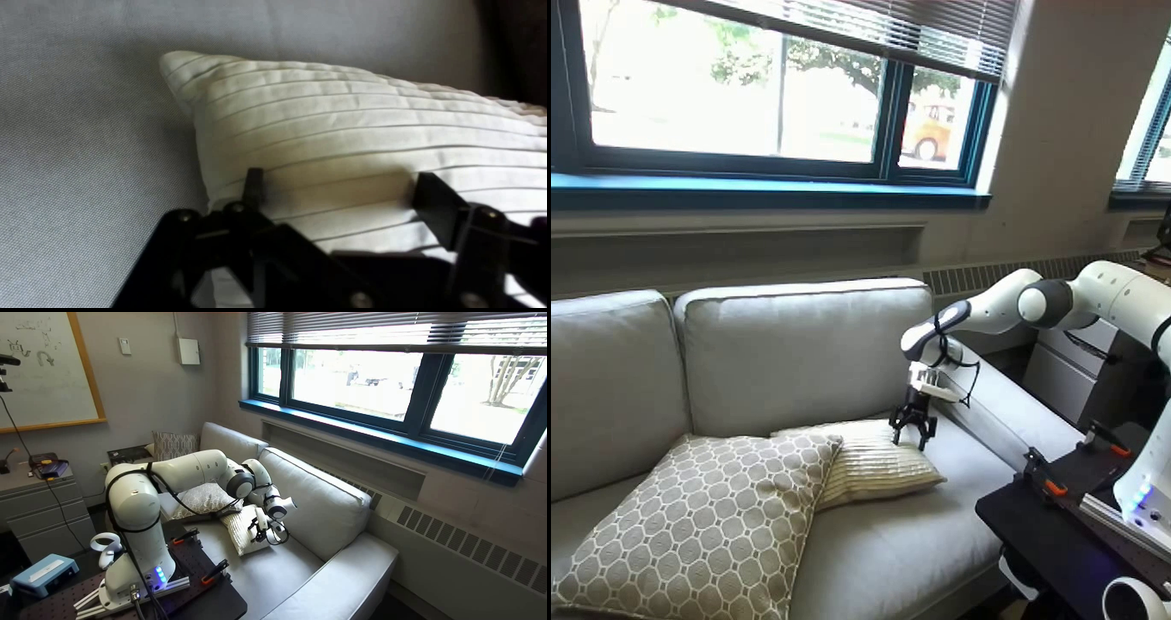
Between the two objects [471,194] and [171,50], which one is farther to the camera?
[171,50]

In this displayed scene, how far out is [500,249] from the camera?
8.9cm

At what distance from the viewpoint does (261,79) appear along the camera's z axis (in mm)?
176

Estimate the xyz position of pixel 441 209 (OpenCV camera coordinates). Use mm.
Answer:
(72, 23, 135)

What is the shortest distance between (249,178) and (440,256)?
100 millimetres

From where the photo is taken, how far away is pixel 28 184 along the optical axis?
0.694 feet

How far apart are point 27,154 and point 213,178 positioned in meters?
0.146

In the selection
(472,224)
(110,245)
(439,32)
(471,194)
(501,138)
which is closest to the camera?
(472,224)

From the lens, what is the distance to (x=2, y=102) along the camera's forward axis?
0.722 ft

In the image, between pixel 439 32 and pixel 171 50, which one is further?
pixel 439 32

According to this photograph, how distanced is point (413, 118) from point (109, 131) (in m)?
0.212

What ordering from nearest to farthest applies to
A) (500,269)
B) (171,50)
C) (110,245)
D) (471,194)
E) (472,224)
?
(500,269) → (472,224) → (471,194) → (110,245) → (171,50)

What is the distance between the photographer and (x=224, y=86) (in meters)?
0.175

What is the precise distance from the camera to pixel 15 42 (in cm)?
23.4

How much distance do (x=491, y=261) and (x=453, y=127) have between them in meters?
0.113

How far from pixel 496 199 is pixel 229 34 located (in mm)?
256

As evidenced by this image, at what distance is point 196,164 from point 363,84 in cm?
14.3

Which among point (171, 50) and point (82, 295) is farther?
point (171, 50)

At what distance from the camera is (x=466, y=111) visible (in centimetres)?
19.1

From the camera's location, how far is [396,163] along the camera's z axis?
159 mm

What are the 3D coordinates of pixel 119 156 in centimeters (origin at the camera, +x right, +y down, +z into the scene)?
(-11.7, 0.2, 23.5)

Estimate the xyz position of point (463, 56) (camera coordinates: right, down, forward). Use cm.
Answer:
(25.0, -13.1, 41.7)

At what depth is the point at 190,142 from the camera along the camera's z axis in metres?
0.256
